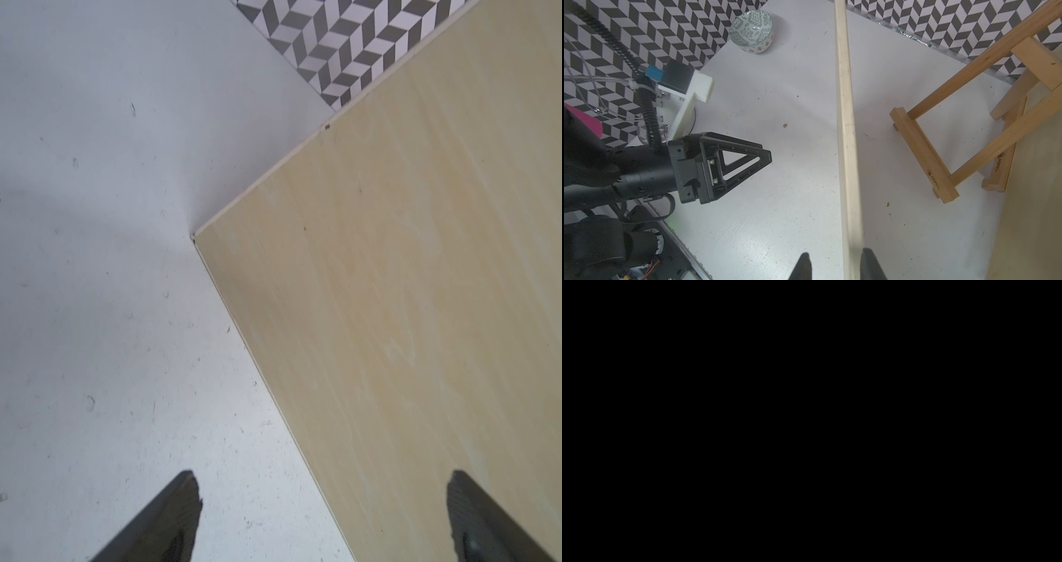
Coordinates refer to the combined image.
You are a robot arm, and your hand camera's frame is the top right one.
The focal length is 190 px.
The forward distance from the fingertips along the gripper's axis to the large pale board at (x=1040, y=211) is 14.4 cm.
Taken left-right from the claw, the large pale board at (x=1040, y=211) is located 30.7 cm to the right.
